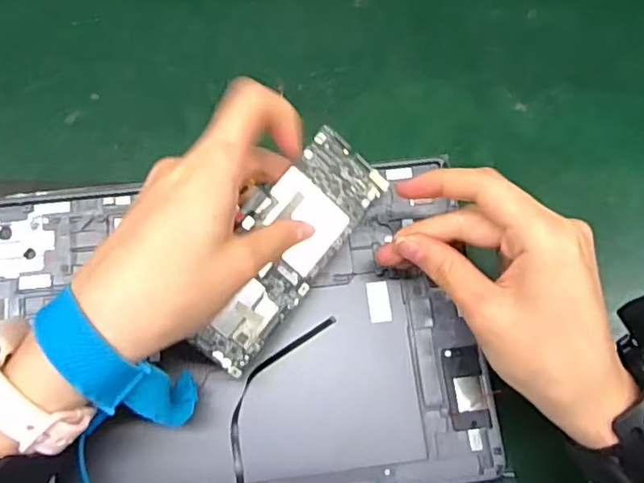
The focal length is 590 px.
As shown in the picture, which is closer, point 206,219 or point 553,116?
point 206,219

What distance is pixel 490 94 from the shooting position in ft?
1.23

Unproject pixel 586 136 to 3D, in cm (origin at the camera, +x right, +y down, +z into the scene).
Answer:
(16.6, -6.6, 37.4)

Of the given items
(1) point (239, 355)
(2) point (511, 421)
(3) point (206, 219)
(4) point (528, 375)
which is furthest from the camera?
(2) point (511, 421)

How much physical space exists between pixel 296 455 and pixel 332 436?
0.065ft

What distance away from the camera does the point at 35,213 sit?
1.023ft

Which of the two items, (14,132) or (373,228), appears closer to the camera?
(373,228)

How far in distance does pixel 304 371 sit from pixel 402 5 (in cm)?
24.2

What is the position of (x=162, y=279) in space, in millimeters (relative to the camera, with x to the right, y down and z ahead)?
(-58, 14, 215)

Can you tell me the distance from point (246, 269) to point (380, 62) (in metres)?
0.20

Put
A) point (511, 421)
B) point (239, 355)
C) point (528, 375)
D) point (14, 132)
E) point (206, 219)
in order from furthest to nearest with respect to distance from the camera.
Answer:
point (14, 132) > point (511, 421) > point (239, 355) > point (528, 375) > point (206, 219)

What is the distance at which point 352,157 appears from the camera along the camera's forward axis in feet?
0.99

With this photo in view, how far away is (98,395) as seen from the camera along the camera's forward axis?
21.9cm

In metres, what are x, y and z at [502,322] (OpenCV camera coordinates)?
(0.075, 0.034, 0.248)

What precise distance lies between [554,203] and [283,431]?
20.9 cm

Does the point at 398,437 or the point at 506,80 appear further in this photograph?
the point at 506,80

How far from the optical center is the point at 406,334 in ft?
1.00

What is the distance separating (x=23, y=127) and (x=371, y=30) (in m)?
0.22

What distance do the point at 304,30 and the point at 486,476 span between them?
0.914ft

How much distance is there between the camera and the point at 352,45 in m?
0.38

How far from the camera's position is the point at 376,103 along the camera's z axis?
14.50 inches

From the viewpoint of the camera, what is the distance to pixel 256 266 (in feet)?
0.80

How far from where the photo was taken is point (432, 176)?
264mm
